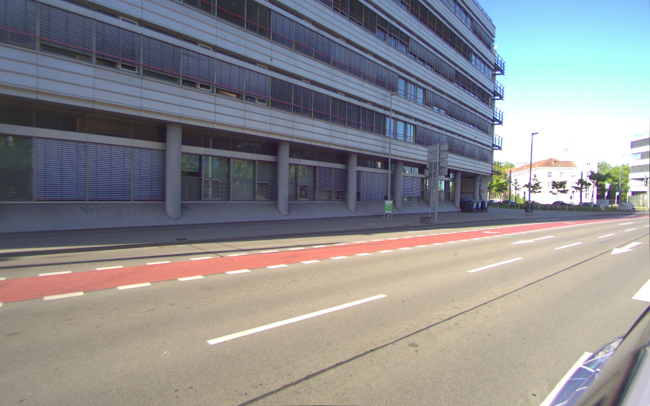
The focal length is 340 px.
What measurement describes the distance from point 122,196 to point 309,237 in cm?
763

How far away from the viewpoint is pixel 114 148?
43.3 feet

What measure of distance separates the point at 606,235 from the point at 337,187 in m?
14.0

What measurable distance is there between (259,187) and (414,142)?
1454 cm

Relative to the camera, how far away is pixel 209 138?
16.1 metres

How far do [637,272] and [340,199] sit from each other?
16702 millimetres

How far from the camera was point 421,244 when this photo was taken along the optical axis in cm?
1177

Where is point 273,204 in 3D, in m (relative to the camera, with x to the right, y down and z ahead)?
(-2.57, 0.30, 18.43)

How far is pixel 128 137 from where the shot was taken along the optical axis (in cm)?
1349

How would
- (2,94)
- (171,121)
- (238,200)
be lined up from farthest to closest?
(238,200)
(171,121)
(2,94)

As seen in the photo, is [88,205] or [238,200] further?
[238,200]

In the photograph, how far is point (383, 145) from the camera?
2408 cm

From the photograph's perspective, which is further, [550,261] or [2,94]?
[2,94]

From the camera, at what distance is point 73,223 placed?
38.6 ft

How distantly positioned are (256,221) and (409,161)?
16.3m

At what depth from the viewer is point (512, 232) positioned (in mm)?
16211

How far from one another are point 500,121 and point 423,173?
21841mm

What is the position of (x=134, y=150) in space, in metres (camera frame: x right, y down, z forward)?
(-7.60, -1.91, 13.69)

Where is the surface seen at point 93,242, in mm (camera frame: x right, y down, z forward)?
(-6949, 1278, 10296)

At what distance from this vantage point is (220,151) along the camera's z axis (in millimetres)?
16268

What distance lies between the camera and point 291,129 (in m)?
18.0

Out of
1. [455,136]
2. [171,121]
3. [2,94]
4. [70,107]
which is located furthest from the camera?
[455,136]

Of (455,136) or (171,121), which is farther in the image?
(455,136)
